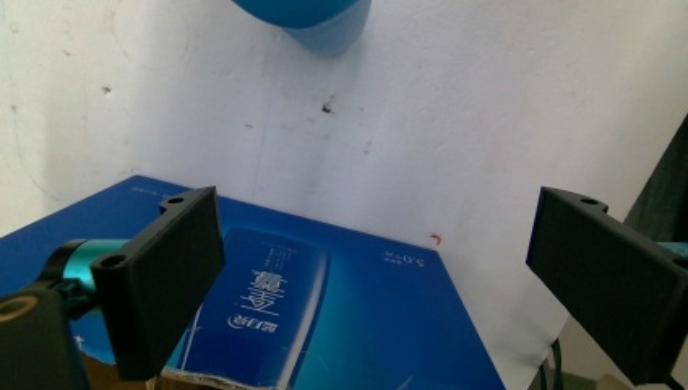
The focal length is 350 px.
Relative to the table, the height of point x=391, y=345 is 12.5 cm.
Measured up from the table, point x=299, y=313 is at 11.7 cm.
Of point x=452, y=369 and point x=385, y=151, point x=385, y=151 is lower.
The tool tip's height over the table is 15.5 cm.
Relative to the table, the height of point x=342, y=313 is 10.9 cm.
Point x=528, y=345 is 0.0 cm above the table.
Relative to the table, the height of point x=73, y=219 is 8.0 cm.
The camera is 25.9 cm above the table.
